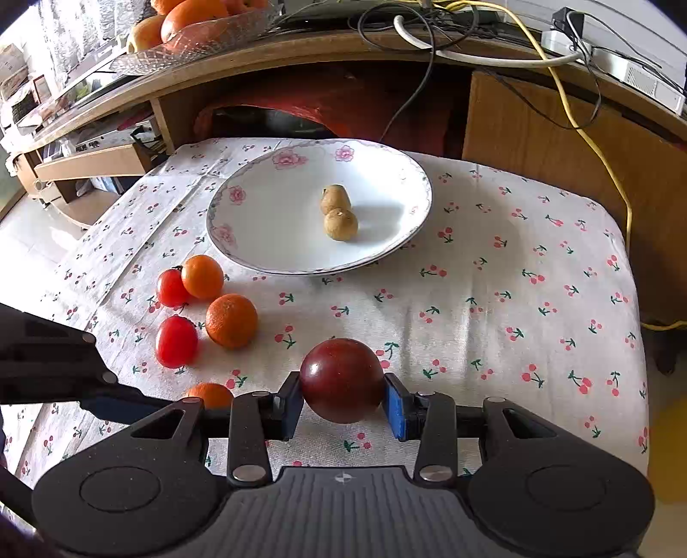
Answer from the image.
In camera coordinates, point x=536, y=178 has a depth of 0.268 meters.
The depth of point x=245, y=242 is 0.243 meters.
Point x=223, y=83 and point x=411, y=59 differ in depth, and the closer of them is point x=411, y=59.
